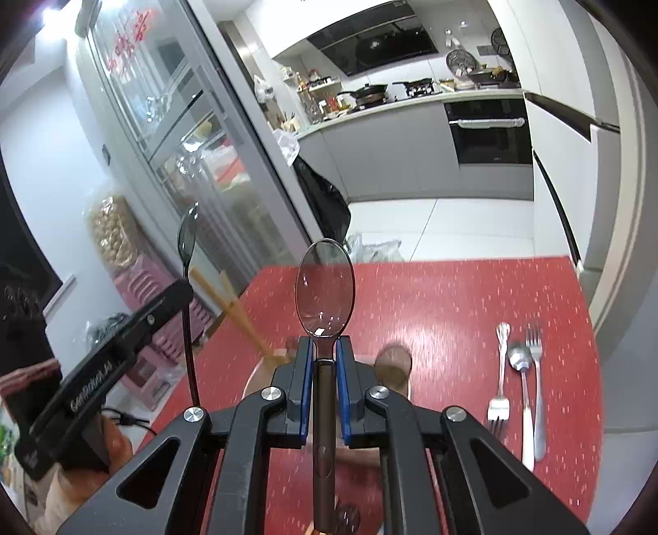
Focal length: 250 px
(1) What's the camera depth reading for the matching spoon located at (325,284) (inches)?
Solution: 5.5 inches
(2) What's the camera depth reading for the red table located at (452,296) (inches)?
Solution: 14.6 inches
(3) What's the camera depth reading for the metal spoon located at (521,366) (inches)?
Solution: 8.9 inches
